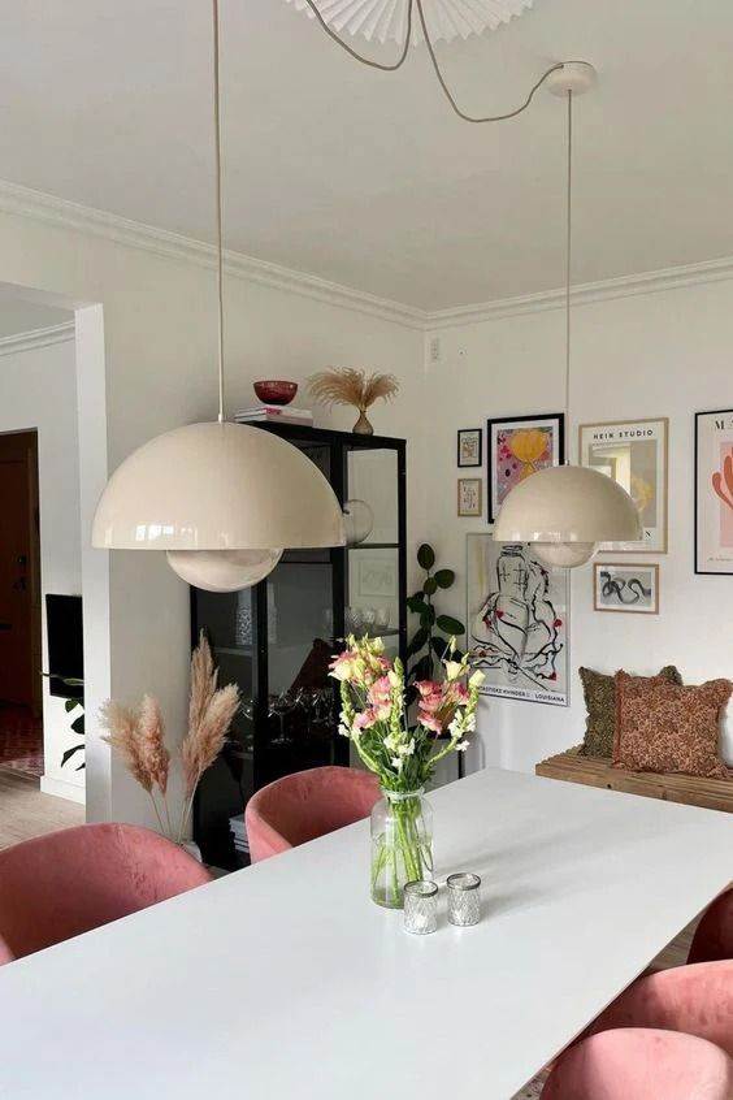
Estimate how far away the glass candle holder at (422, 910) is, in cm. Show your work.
Opposite edges: (420, 880), (420, 934)
Real size ≈ 10.8 cm
Size in pixels = 934 - 880 = 54 px
Focal length ≈ 910 px
Depth = focal length × real size / size in pixels = 910 × 10.8 / 54 = 182.0 cm
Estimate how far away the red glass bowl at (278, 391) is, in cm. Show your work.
Opposite edges: (253, 389), (297, 390)
Real size ≈ 17.7 cm
Size in pixels = √((297 - 253)² + (390 - 389)²) = 44 px
Depth = focal length × real size / size in pixels = 910 × 17.7 / 44 = 366.1 cm
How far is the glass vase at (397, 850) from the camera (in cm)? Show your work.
Opposite edges: (402, 793), (401, 909)
Real size ≈ 24.8 cm
Size in pixels = √((402 - 401)² + (909 - 793)²) = 116 px
Depth = focal length × real size / size in pixels = 910 × 24.8 / 116 = 194.6 cm
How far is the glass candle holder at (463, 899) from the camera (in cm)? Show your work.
Opposite edges: (463, 872), (463, 927)
Real size ≈ 11.1 cm
Size in pixels = 927 - 872 = 55 px
Depth = focal length × real size / size in pixels = 910 × 11.1 / 55 = 183.7 cm
